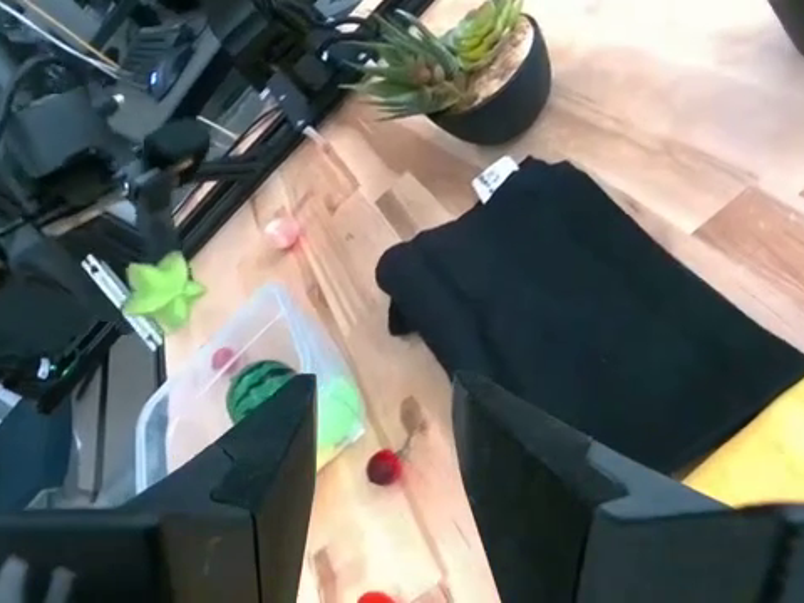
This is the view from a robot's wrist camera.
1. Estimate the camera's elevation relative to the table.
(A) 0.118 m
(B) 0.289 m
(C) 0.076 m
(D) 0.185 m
(B)
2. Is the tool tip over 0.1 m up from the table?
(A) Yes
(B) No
(A)
